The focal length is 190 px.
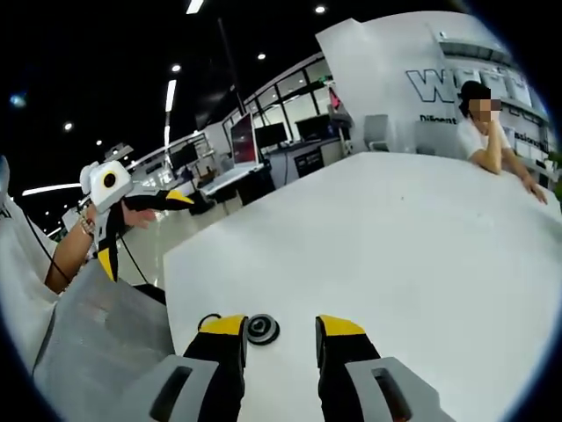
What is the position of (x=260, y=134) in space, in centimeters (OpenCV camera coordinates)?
(-29.7, -112.8, 258.0)

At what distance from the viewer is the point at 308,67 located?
2742 millimetres

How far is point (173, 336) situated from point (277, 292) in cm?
19.7

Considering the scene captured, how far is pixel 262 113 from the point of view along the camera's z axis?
163.09 inches

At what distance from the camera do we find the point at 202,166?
14.731 ft

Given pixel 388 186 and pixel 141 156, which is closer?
pixel 388 186

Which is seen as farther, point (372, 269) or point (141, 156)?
point (141, 156)

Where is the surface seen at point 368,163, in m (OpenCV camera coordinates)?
(0.411, -0.232, 0.788)

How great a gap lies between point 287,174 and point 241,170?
1.456 m

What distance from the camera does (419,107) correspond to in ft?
4.595

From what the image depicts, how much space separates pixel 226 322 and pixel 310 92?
12.674 ft

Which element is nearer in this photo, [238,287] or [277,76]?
[238,287]

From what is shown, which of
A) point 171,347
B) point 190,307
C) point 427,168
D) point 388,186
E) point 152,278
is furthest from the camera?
point 152,278

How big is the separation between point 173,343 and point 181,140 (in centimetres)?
581.3

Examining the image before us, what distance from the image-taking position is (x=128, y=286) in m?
0.260

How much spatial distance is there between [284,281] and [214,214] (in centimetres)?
308.8

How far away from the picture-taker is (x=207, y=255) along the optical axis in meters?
0.437

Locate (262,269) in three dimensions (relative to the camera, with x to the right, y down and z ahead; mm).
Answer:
(-34, 107, 329)

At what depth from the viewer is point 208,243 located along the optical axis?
502 mm

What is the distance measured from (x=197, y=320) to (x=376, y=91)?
2469 mm

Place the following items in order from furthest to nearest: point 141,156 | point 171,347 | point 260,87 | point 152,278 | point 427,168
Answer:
point 141,156
point 260,87
point 152,278
point 427,168
point 171,347

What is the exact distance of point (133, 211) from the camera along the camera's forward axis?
256 millimetres

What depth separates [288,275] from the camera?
296 millimetres
